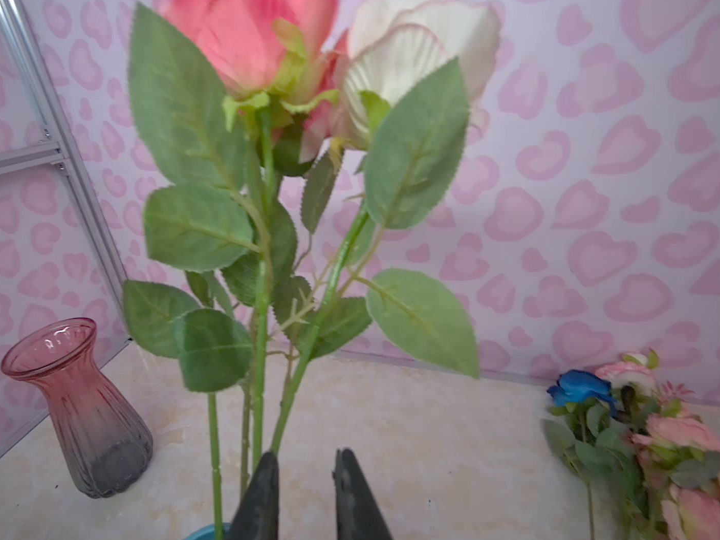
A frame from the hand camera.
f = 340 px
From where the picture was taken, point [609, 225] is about 501 millimetres away.
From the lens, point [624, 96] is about 442 millimetres away.
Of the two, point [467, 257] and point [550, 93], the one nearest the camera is point [550, 93].
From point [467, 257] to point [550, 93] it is 214 millimetres.
